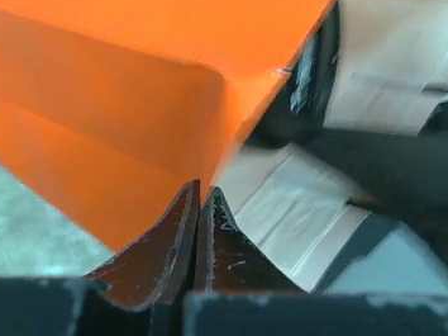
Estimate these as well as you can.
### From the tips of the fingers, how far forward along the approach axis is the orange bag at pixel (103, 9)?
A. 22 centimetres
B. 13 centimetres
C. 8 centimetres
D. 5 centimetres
D. 5 centimetres

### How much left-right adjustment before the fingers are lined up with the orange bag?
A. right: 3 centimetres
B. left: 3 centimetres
B. left: 3 centimetres

